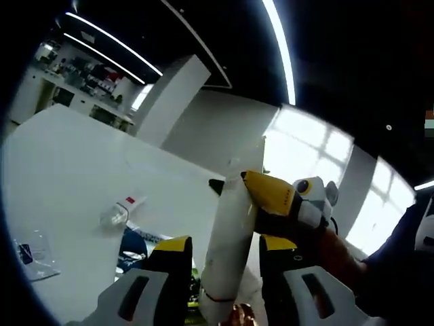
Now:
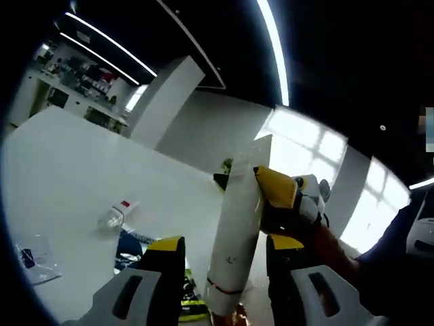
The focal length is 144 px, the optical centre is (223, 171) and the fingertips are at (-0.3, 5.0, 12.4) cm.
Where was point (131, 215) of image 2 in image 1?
[135, 212]
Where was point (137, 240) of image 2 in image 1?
[142, 238]
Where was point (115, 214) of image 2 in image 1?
[119, 211]
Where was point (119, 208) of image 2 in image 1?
[123, 205]
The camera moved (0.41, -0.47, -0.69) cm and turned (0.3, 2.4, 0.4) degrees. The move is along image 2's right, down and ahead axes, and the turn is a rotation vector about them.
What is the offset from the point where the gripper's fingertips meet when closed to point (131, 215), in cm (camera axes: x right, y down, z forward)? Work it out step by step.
Same point in image 1: (135, 212)
Lens distortion: too large to triangulate
Estimated depth ≈ 22.8 cm
Right of the camera ≈ -17.7 cm
Down from the camera ≈ 8.5 cm
From the fingertips = (right, down, depth) - fingertips = (-17.7, 8.5, 22.8) - (-0.3, 5.0, 12.4) = (-17.4, 3.5, 10.4) cm
Would the fingertips close on that exact spot? no
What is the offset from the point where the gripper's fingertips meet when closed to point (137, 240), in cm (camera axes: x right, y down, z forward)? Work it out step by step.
Same point in image 1: (142, 238)
Lens distortion: too large to triangulate
Estimated depth ≈ 17.9 cm
Right of the camera ≈ -13.5 cm
Down from the camera ≈ 10.9 cm
From the fingertips = (right, down, depth) - fingertips = (-13.5, 10.9, 17.9) - (-0.3, 5.0, 12.4) = (-13.2, 5.9, 5.5) cm
Would the fingertips close on that exact spot? no
